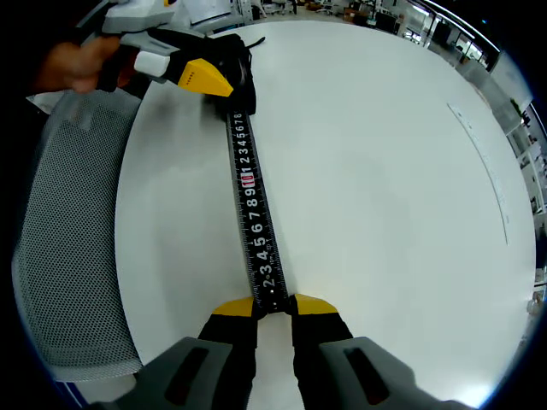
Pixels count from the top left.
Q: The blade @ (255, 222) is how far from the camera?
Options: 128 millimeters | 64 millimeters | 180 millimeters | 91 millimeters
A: 128 millimeters
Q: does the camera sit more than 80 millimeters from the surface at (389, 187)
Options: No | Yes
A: Yes
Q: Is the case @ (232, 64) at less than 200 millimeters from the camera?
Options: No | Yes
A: Yes
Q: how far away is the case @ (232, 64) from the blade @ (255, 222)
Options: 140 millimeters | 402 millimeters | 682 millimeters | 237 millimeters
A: 140 millimeters
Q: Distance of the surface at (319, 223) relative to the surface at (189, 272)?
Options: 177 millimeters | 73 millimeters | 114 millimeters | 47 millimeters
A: 114 millimeters
